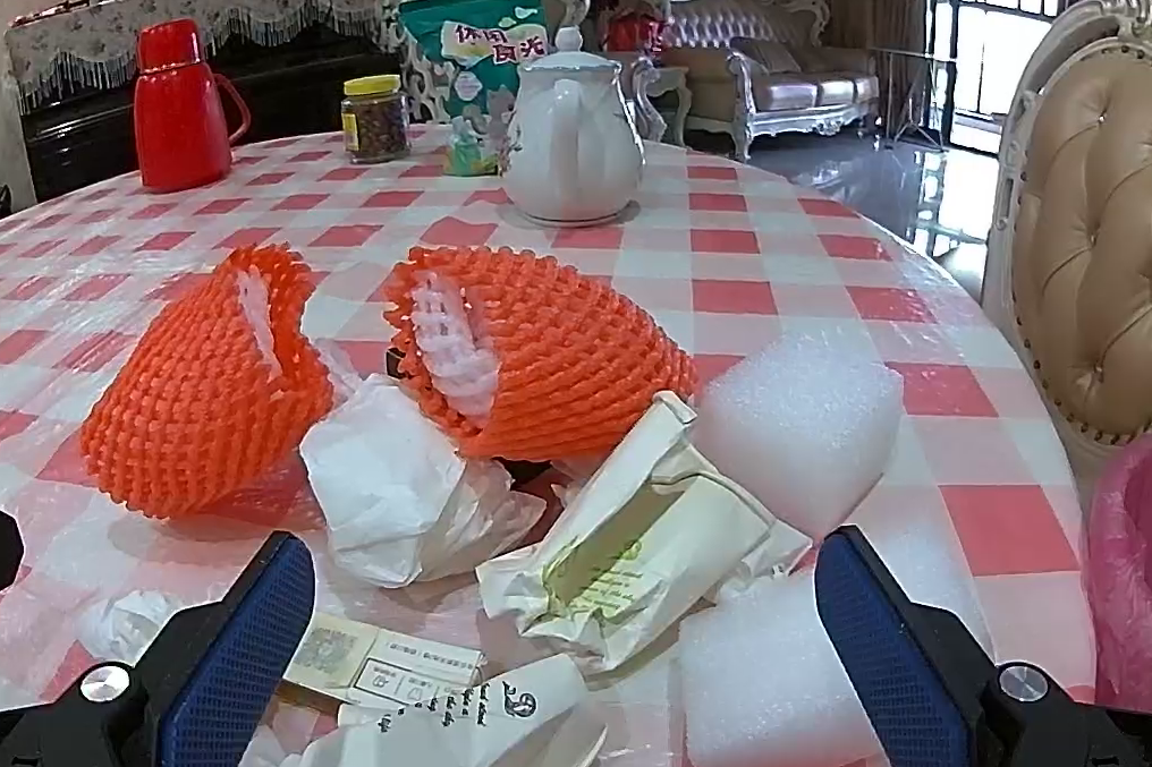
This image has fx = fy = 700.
Q: Would someone who claims the red jug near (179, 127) lies left of the image centre be mistaken?
A) yes
B) no
A: B) no
Q: If a printed copy of the photo were rotated by 180 degrees twice, where would the red jug be, right or left?
A) right
B) left
A: B) left
Q: A scanner reads this picture one horizontal line at a time, beginning with the bottom line. Which of the white tissue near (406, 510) or the white teapot does it reach first?
A) the white tissue
B) the white teapot
A: A) the white tissue
